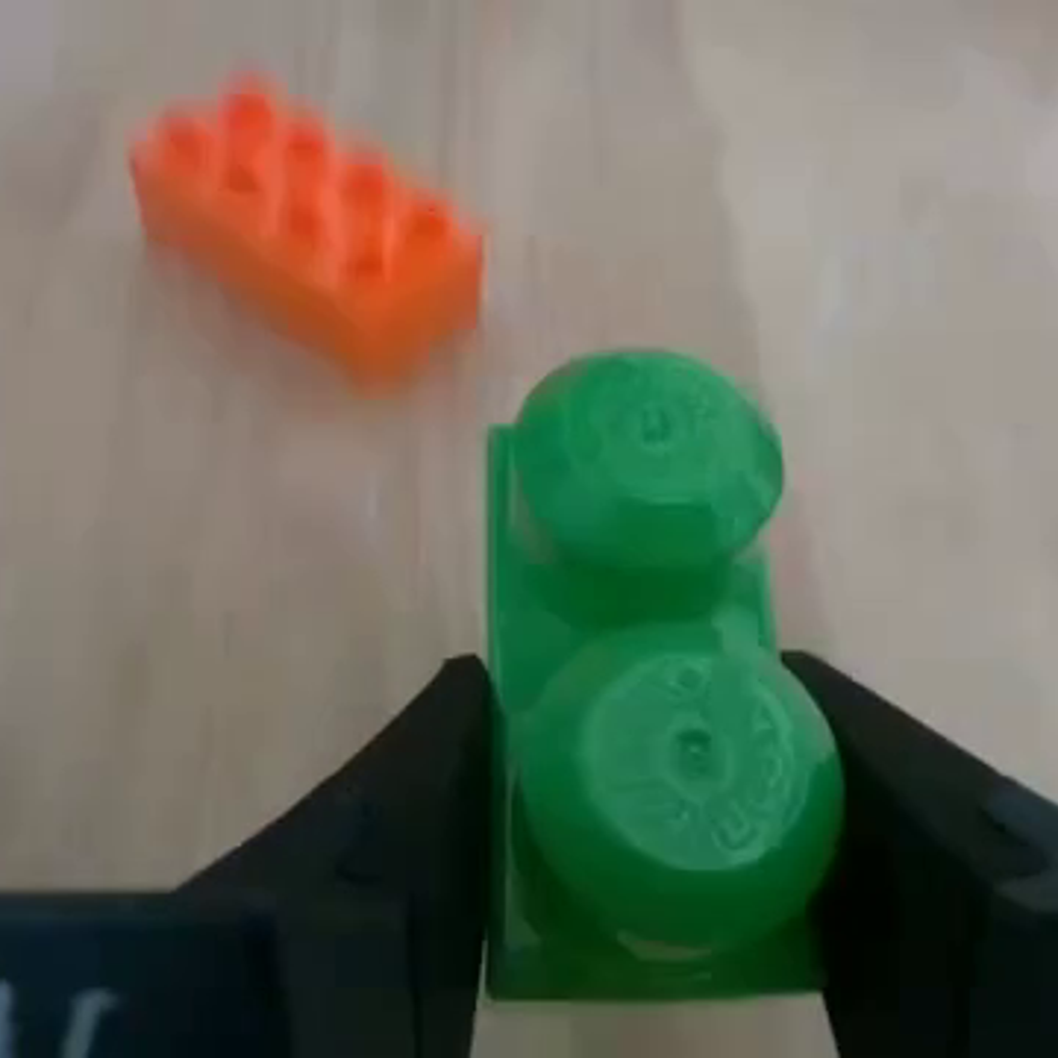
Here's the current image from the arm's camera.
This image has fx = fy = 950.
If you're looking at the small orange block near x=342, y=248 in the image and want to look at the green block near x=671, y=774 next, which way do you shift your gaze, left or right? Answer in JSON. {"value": "right"}
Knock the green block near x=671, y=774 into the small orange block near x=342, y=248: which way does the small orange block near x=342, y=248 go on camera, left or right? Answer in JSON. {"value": "left"}
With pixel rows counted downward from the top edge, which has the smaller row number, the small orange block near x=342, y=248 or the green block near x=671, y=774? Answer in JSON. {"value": "the small orange block"}
